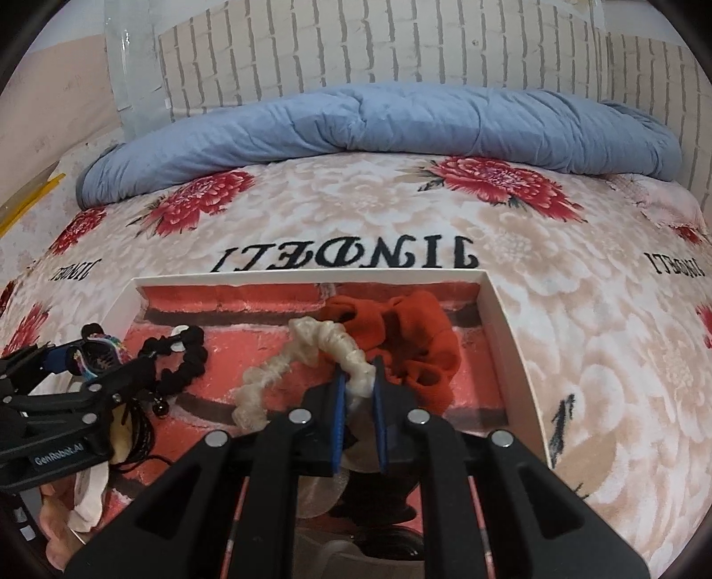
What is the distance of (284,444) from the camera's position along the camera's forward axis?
65 mm

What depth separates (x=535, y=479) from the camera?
1.84 inches

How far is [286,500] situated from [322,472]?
0.064 ft

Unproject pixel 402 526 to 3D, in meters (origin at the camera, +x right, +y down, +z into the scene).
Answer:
(0.023, 0.117, 0.098)

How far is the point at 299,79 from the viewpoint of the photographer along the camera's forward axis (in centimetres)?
72.4

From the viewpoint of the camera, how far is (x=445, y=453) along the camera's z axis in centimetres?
6.0

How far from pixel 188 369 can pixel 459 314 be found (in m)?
0.202

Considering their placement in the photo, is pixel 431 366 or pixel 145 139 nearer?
pixel 431 366

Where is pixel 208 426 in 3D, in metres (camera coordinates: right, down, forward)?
(-0.095, 0.086, 0.142)

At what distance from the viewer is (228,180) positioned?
479mm

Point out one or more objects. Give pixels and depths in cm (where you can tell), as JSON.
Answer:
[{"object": "clear disc", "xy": [321, 495]}, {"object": "cream scrunchie", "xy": [307, 356], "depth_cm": 12.8}]

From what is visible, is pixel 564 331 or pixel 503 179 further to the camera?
pixel 503 179

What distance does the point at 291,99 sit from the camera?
0.500m

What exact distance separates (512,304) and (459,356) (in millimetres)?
101

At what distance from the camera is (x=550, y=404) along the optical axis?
139mm

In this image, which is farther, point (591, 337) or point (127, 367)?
point (591, 337)

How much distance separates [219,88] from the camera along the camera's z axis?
717 millimetres

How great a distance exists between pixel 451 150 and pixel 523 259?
1.155ft
